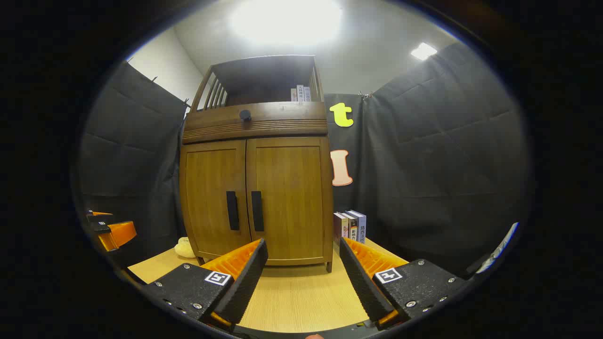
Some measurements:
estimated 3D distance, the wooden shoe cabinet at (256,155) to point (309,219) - 291mm
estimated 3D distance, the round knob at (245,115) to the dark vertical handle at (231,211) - 353mm
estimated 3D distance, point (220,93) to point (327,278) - 1212mm
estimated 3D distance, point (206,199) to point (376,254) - 524mm
